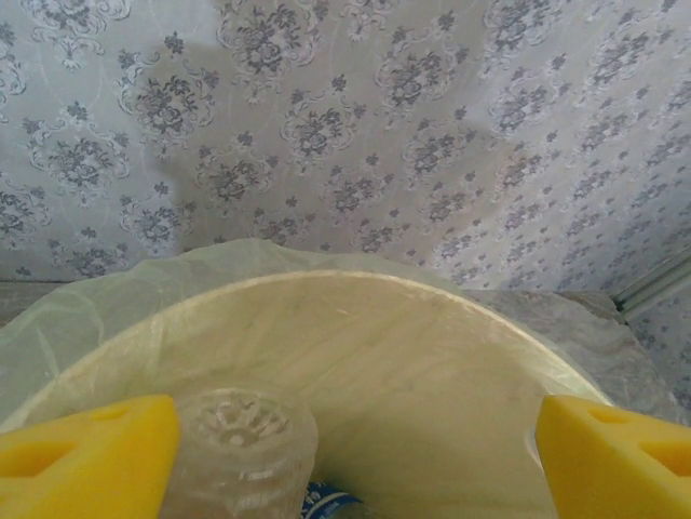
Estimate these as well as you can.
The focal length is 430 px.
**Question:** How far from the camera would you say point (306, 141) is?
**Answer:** 35.7 cm

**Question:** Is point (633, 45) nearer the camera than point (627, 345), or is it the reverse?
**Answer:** point (633, 45)

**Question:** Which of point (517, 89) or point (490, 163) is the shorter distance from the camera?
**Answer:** point (517, 89)

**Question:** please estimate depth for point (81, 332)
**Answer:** 11.8 cm

